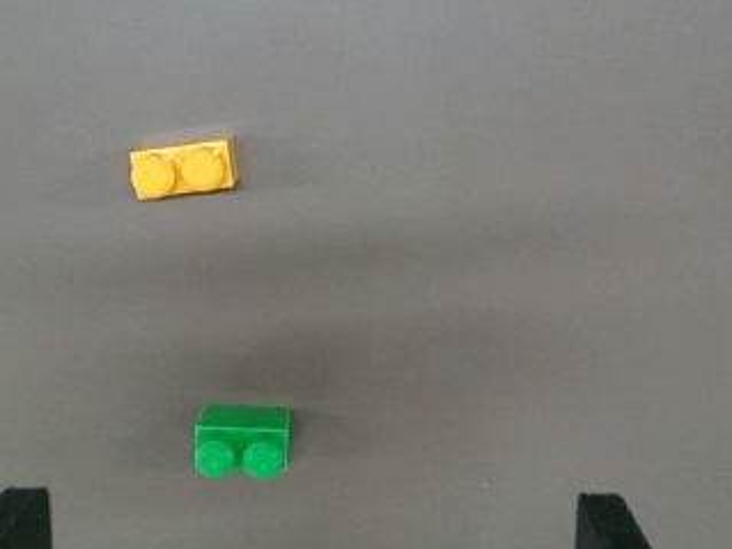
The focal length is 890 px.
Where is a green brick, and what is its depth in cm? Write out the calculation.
Position in the image: (246, 439)
Endpoints: (196, 441), (287, 441)
Apparent size = 287 - 196 = 91 px
Real size ≈ 6.1 cm
Distance from the camera = focal length * real size / apparent size = 890 * 6.1 / 91 = 59.7 cm
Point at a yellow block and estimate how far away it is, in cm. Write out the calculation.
Position in the image: (196, 166)
Endpoints: (131, 176), (235, 162)
Apparent size = sqrt((235 - 131)^2 + (176 - 162)^2) = 105 px
Real size ≈ 6.6 cm
Distance from the camera = focal length * real size / apparent size = 890 * 6.6 / 105 = 55.9 cm
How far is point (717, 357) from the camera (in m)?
0.65
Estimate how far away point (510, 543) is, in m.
0.66
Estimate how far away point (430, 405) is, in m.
0.64
